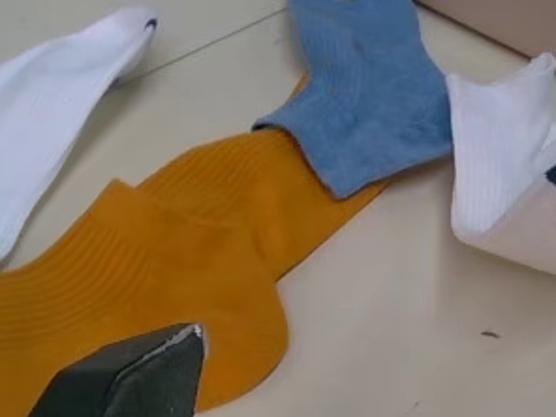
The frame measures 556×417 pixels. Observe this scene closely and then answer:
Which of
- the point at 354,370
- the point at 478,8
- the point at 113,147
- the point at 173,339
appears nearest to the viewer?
the point at 173,339

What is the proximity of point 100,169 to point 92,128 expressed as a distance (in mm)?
30

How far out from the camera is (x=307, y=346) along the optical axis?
0.897 ft

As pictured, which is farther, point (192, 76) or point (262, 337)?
point (192, 76)

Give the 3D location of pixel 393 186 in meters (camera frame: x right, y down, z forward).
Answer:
(0.053, -0.010, 0.342)

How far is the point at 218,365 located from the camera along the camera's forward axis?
0.842 feet

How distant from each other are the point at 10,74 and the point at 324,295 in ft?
0.61

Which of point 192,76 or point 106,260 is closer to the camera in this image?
point 106,260

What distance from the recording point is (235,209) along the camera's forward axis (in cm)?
31.3

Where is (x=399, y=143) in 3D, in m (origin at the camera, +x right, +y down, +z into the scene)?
(0.055, -0.029, 0.338)

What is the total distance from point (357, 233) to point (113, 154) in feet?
0.38

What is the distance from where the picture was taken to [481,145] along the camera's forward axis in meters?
0.32

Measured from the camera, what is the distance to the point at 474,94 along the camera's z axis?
1.127 feet

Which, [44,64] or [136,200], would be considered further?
[44,64]

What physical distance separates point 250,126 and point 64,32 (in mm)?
128

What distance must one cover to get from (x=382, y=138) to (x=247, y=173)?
66mm

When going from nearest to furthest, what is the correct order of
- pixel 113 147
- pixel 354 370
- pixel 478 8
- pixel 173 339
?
1. pixel 173 339
2. pixel 354 370
3. pixel 113 147
4. pixel 478 8

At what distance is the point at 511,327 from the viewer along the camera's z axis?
0.920 ft

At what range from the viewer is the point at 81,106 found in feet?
1.16

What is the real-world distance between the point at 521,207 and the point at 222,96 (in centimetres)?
18.8

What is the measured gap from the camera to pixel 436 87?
362 mm

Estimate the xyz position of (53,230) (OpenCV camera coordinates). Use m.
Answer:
(-0.089, 0.009, 0.313)

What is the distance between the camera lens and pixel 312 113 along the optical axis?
34.9cm
